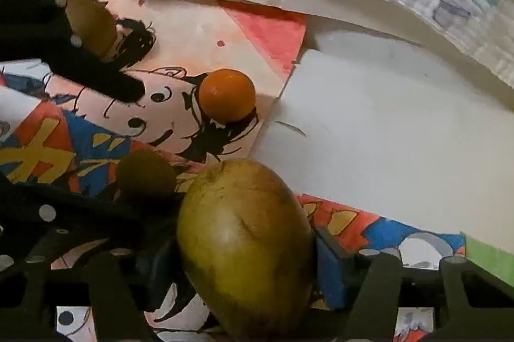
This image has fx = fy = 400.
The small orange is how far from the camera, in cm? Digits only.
22.8
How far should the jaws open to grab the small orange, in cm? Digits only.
3.5
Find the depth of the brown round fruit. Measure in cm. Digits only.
25.8
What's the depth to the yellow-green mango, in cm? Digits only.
11.9
